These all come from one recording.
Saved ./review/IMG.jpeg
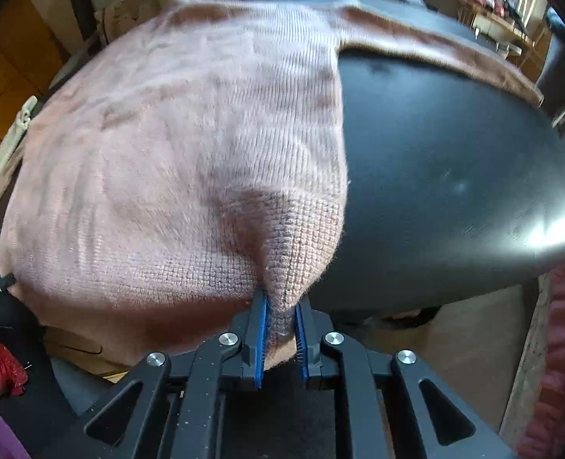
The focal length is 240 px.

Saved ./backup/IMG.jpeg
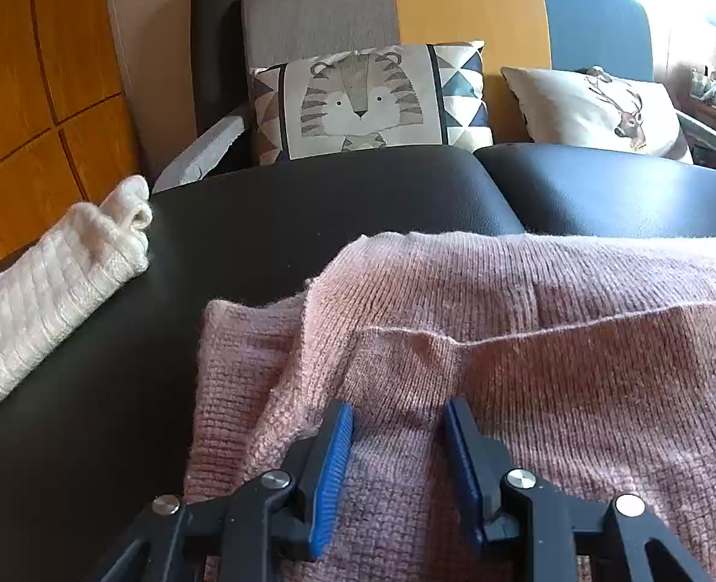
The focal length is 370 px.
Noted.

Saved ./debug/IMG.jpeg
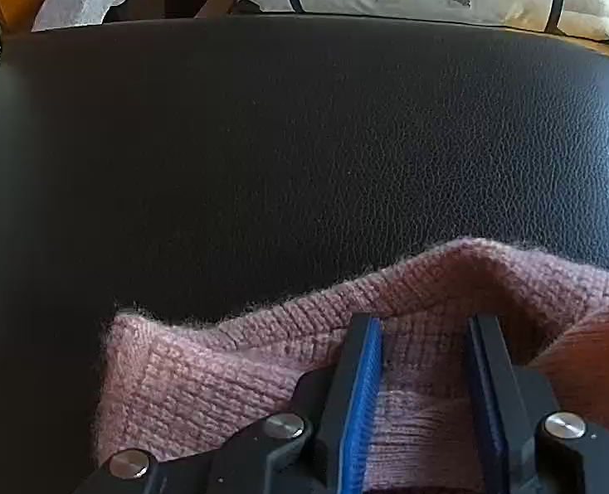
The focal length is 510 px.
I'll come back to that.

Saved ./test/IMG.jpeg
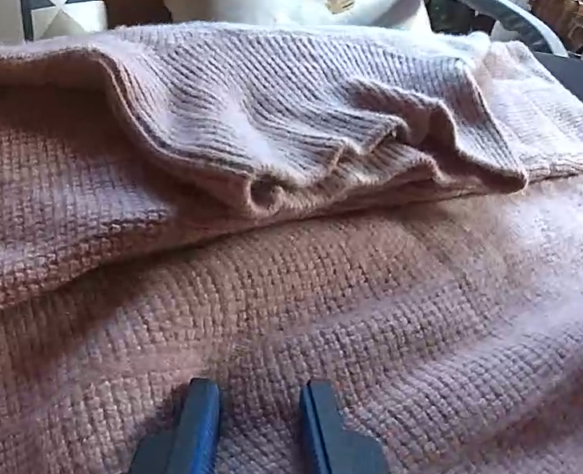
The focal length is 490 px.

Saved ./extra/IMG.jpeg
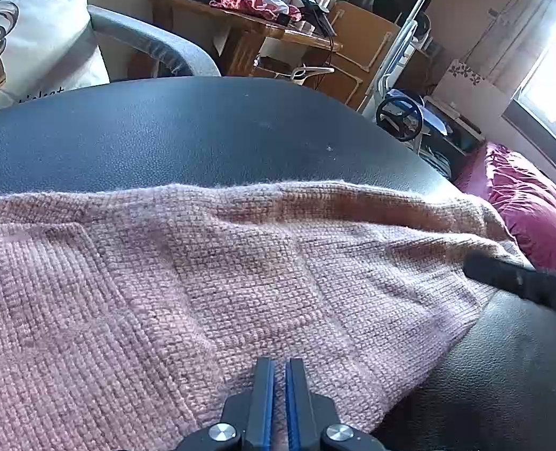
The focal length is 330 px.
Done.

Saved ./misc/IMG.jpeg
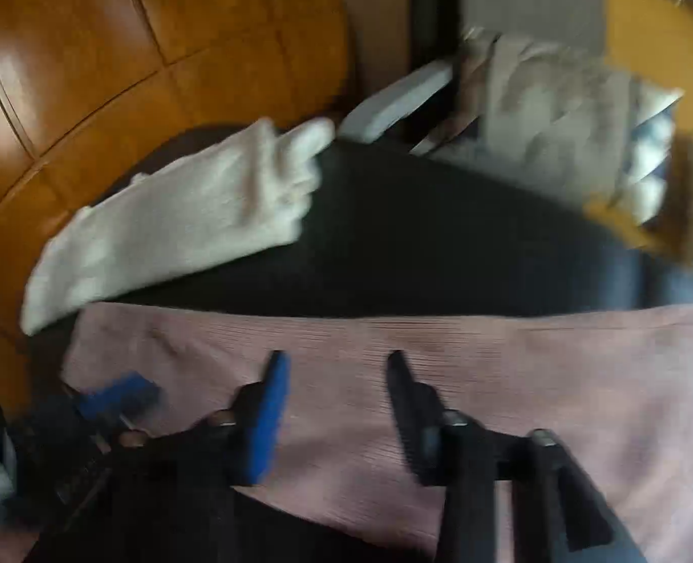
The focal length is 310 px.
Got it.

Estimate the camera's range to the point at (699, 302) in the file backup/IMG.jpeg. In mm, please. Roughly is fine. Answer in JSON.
{"estimate_mm": 94}
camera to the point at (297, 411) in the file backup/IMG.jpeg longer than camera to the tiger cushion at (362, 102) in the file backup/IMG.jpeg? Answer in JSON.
{"estimate": false}
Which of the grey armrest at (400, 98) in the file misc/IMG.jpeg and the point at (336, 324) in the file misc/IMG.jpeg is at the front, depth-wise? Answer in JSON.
{"estimate": "point at (336, 324) in the file misc/IMG.jpeg"}
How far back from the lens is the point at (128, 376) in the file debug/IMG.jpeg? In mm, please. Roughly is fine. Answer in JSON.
{"estimate_mm": 116}
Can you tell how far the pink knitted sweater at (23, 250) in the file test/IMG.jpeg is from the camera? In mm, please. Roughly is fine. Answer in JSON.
{"estimate_mm": 118}
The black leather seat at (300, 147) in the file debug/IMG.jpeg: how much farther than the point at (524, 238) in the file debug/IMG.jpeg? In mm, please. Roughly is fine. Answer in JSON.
{"estimate_mm": 37}
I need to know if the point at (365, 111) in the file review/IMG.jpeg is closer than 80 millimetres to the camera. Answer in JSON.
{"estimate": false}
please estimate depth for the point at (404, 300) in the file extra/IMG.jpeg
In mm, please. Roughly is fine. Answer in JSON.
{"estimate_mm": 167}
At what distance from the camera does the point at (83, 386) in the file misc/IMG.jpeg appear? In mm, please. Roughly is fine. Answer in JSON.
{"estimate_mm": 195}
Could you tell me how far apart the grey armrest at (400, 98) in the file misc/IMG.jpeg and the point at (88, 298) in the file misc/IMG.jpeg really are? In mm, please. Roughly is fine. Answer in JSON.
{"estimate_mm": 561}
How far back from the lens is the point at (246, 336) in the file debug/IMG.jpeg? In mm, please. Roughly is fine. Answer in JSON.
{"estimate_mm": 131}
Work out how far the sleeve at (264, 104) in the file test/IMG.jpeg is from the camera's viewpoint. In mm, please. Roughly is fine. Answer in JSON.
{"estimate_mm": 170}
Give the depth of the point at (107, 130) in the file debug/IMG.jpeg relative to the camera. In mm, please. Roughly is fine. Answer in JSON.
{"estimate_mm": 217}
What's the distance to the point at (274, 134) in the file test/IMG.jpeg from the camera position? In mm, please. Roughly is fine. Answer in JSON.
{"estimate_mm": 159}
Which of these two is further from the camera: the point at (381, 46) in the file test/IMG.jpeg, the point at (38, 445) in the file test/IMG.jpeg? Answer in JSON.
{"estimate": "point at (381, 46) in the file test/IMG.jpeg"}
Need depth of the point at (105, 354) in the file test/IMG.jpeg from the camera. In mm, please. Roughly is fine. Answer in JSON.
{"estimate_mm": 115}
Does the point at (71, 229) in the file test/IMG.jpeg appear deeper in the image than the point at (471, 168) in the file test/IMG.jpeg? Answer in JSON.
{"estimate": false}
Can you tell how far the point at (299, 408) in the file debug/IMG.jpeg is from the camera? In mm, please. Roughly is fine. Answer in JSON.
{"estimate_mm": 92}
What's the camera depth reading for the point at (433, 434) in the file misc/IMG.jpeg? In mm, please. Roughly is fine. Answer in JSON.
{"estimate_mm": 73}
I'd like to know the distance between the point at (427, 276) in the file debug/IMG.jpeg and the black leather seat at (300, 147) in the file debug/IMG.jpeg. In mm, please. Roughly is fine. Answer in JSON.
{"estimate_mm": 87}
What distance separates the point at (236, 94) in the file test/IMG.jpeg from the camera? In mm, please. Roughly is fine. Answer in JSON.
{"estimate_mm": 169}
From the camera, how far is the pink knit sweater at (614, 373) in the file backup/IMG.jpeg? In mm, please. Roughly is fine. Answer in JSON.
{"estimate_mm": 95}
